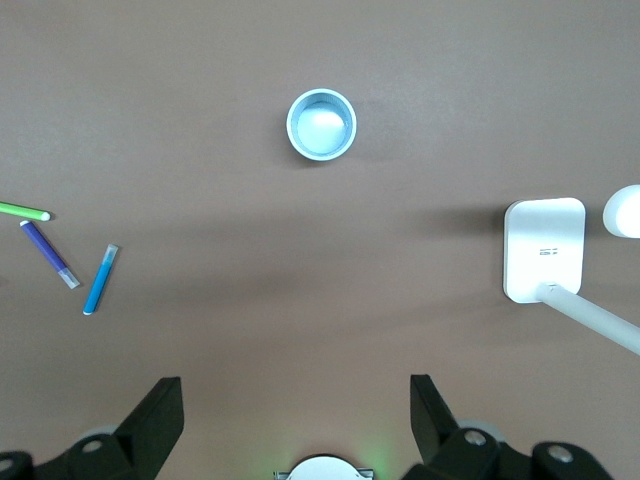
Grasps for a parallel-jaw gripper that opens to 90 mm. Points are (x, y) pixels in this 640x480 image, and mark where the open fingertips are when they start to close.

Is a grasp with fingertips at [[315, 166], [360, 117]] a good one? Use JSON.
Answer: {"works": true}

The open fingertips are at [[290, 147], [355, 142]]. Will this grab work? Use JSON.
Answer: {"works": true}

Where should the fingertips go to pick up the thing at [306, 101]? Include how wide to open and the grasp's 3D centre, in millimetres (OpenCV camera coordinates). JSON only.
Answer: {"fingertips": [[286, 110], [352, 104]], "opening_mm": 90, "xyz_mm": [-4, -181, 521]}

